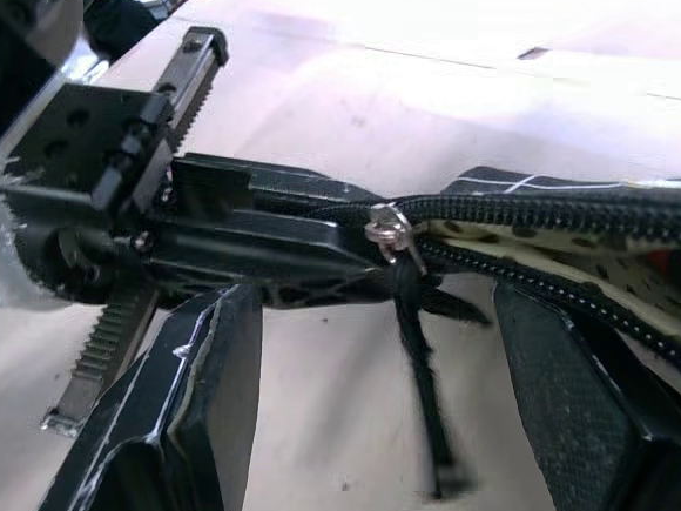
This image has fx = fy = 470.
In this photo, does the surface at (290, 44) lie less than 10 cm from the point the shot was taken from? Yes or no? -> no
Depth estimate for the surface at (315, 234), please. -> roughly 10.4 cm
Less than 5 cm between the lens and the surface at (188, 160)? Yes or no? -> no
